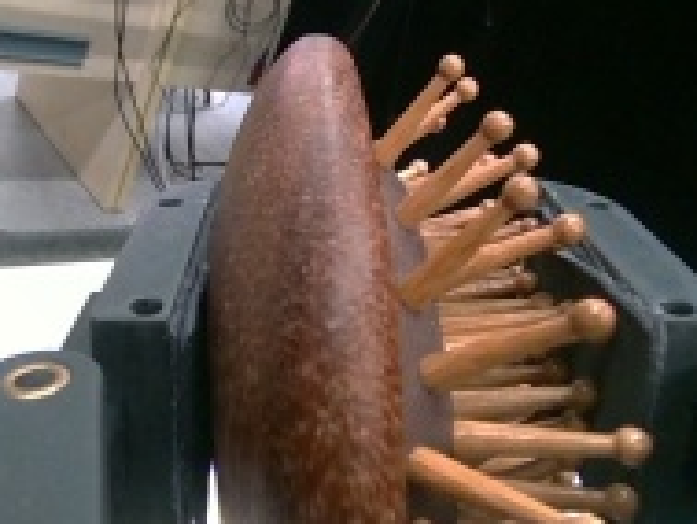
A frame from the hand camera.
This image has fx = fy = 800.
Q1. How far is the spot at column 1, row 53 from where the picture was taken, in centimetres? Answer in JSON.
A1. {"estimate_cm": 143.4}

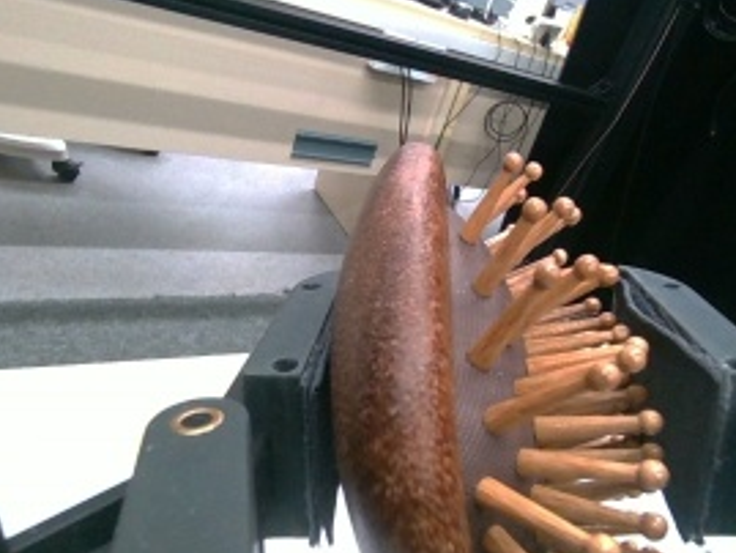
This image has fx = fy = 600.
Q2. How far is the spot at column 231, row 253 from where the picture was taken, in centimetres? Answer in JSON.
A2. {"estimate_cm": 163.9}

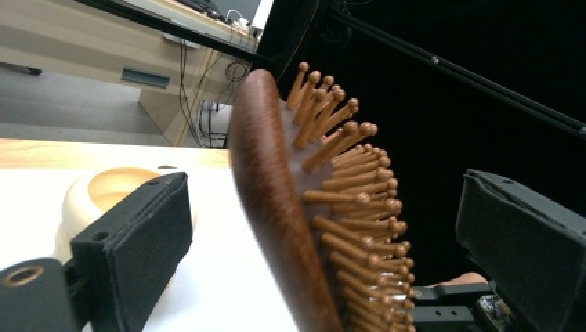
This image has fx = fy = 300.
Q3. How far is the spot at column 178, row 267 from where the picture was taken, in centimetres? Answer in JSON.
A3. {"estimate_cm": 32.6}

